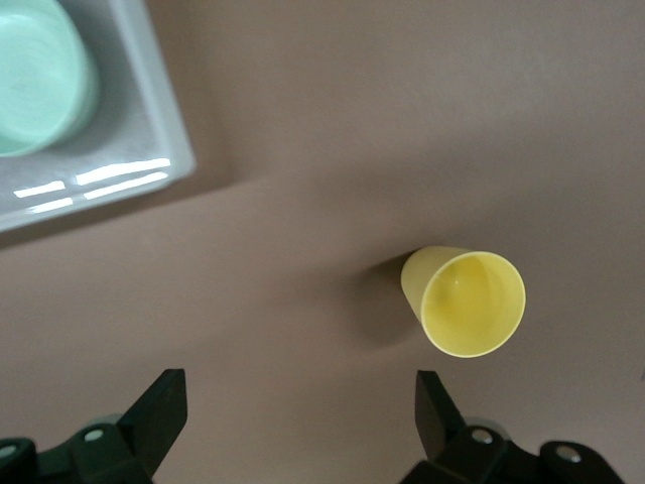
Q1. How far in the gripper's pointing direction does the mint-green bowl at (47,68) lie beyond the fingertips?
A1. Looks like 14.6 centimetres.

Q2. How far in the gripper's pointing direction does the yellow cup at (467,296) lie beyond the fingertips?
A2. Looks like 16.0 centimetres.

Q3. How much should the hand move in the plane perpendicular to the gripper's axis to point right at the yellow cup at (467,296)?
A3. 12.7 centimetres to the right and 0.6 centimetres up in the gripper's own frame.

Q4. Sideways and up-down adjustment to point the claw at the mint-green bowl at (47,68)?
A4. 20.1 centimetres to the left and 18.5 centimetres up, roughly.

